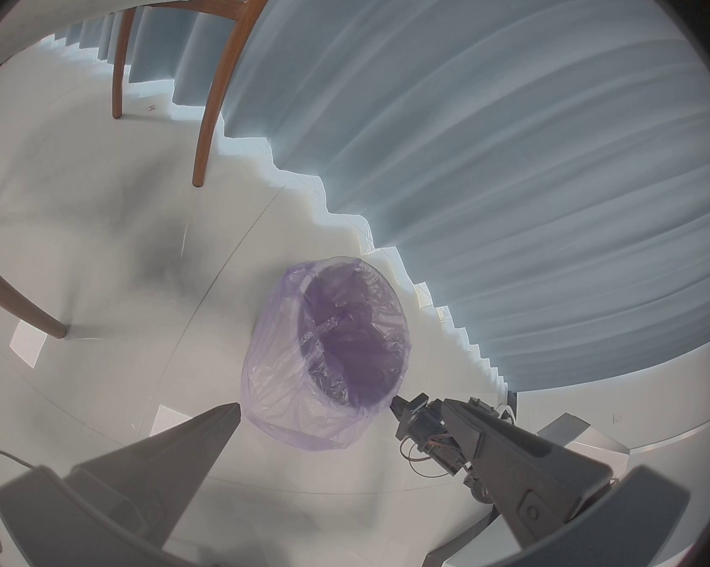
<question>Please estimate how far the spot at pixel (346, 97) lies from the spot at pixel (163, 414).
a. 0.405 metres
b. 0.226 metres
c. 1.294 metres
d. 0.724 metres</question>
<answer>d</answer>
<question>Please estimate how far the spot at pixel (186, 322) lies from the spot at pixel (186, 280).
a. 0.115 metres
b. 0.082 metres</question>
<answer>b</answer>
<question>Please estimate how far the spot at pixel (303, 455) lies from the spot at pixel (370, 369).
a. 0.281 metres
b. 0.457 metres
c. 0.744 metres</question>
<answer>a</answer>
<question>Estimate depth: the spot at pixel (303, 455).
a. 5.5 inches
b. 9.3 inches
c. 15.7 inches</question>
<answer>c</answer>
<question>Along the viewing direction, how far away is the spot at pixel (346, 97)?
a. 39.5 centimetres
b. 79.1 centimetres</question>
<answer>a</answer>
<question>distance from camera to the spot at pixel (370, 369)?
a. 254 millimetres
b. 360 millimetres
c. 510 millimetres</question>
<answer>b</answer>
